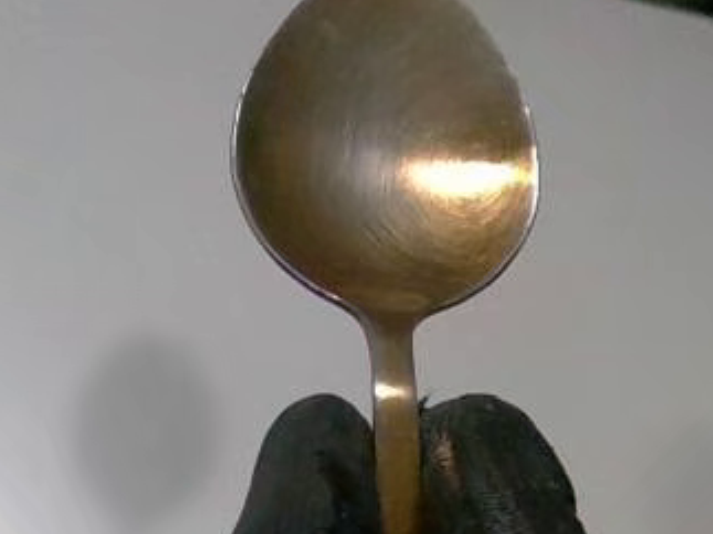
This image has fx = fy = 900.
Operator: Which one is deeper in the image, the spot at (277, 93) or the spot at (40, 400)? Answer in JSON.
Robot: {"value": "spot at (40, 400)"}
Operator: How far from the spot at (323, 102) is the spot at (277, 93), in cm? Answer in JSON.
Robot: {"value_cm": 0.7}
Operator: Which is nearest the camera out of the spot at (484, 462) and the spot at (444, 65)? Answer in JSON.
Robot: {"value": "spot at (484, 462)"}
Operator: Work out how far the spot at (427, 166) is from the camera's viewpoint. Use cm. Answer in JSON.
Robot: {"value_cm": 12.8}
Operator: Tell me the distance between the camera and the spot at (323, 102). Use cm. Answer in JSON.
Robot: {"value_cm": 12.9}
